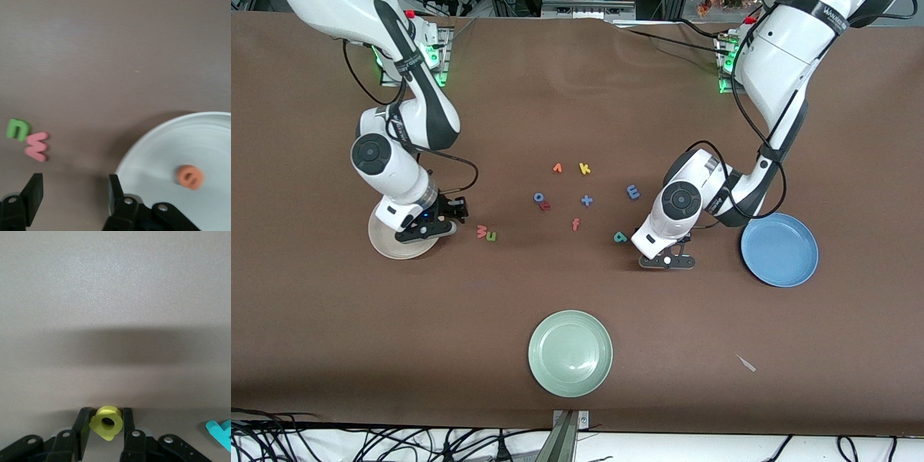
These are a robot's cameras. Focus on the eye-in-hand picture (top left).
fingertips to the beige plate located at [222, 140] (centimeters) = 16.4
